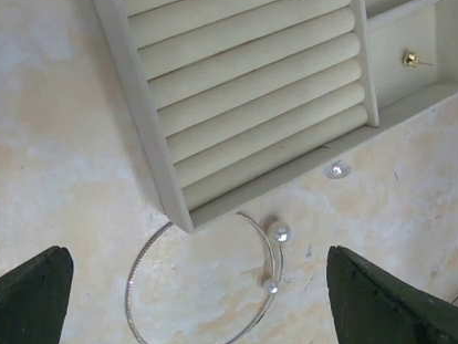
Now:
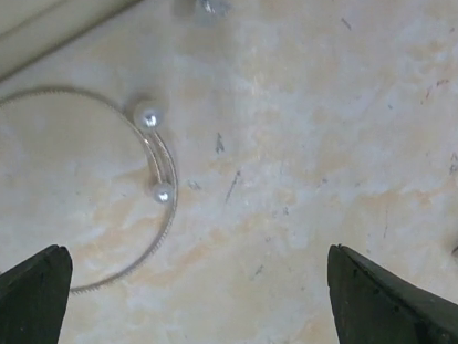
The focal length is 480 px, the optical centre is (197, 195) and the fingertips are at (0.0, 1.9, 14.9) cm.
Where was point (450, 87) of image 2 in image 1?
[441, 221]
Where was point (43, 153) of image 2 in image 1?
[200, 253]
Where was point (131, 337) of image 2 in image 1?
out of view
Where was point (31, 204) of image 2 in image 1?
[182, 290]
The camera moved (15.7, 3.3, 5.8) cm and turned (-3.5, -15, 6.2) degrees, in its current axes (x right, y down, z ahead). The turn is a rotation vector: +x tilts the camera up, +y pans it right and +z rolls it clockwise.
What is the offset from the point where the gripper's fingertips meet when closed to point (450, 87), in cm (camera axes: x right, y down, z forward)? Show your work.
Match in image 1: (441, 221)
Lens distortion: small
Corrected for the turn = (441, 221) rotated by (3.5, 15, -6.2) degrees = (628, 154)
Shift in x = 628 - 450 = 178 px
Pixels from centre = 628 - 197 = 431 px
Depth = (focal length * move right - pixels from centre * move ahead) / shift = (480 * 15.7 - 431 * 5.8) / 178 = (7536 - 2499.8) / 178 = 5036.2 / 178 = 28.3 cm
Right of the camera ~ 15.1 cm
Down from the camera ~ -6.4 cm
Offset = (right, down, depth) - fingertips = (15.1, -6.4, 28.3) - (0.0, 1.9, 14.9) = (15.1, -8.3, 13.4) cm
Would the fingertips close on that exact spot? no
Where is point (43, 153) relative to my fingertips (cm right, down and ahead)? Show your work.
Match in image 1: (200, 253)
Lens distortion: small
Corrected for the turn = (200, 253) rotated by (3.5, 15, -6.2) degrees = (333, 217)
Shift in x = 333 - 43 = 290 px
Pixels from centre = 333 - 197 = 136 px
Depth = (focal length * move right - pixels from centre * move ahead) / shift = (480 * 15.7 - 136 * 5.8) / 290 = (7536 - 788.8) / 290 = 6747.2 / 290 = 23.3 cm
Right of the camera = (x - centre x) * depth / focal length = (43 - 197) * 23.3 / 480 = -7.5 cm
Down from the camera = (y - centre y) * depth / focal length = (153 - 195) * 23.3 / 480 = -2.0 cm
Offset = (right, down, depth) - fingertips = (-7.5, -2.0, 23.3) - (0.0, 1.9, 14.9) = (-7.5, -3.9, 8.4) cm
Would the fingertips close on that exact spot? no
